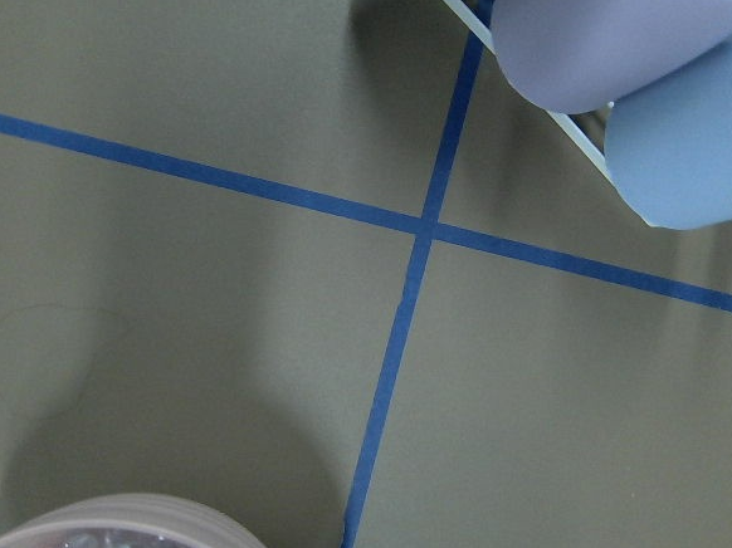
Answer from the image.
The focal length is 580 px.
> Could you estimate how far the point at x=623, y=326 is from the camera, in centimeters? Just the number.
34.5
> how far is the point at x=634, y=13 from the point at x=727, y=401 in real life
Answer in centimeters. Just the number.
25.8
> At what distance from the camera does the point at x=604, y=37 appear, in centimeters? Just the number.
21.6
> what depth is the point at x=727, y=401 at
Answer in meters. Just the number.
0.352
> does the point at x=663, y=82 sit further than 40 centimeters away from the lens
No.
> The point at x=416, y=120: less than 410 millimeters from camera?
Yes.
